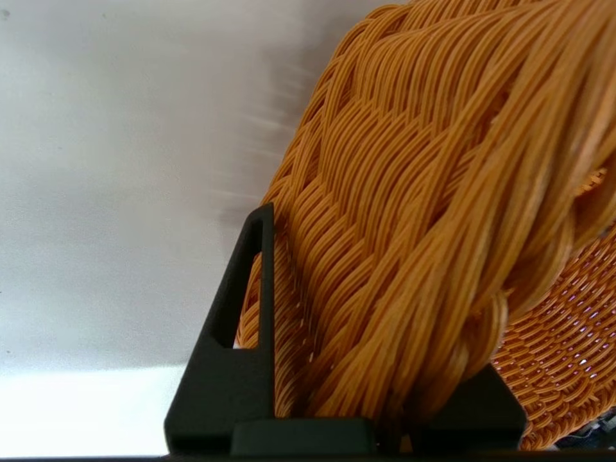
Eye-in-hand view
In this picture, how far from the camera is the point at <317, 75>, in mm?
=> approximately 148 millimetres
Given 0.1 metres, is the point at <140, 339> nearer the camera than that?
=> nope
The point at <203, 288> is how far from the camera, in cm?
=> approximately 18.2 centimetres
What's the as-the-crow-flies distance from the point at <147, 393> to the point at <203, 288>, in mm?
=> approximately 72 millimetres
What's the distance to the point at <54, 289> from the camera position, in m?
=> approximately 0.151 metres
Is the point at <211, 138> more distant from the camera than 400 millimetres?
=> nope
